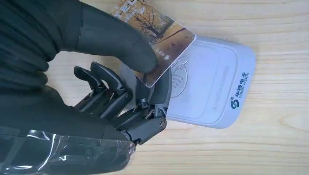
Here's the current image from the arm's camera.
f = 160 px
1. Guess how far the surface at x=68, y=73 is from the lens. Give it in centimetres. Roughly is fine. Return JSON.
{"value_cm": 20}
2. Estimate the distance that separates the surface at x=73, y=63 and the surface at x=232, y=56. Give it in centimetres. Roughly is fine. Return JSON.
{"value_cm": 19}
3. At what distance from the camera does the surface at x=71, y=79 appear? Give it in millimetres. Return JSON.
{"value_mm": 200}
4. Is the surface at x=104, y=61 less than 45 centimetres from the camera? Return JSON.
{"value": true}
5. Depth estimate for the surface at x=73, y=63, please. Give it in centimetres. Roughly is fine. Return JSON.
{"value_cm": 19}
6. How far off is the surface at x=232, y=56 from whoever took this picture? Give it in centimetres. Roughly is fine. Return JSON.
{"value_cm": 17}
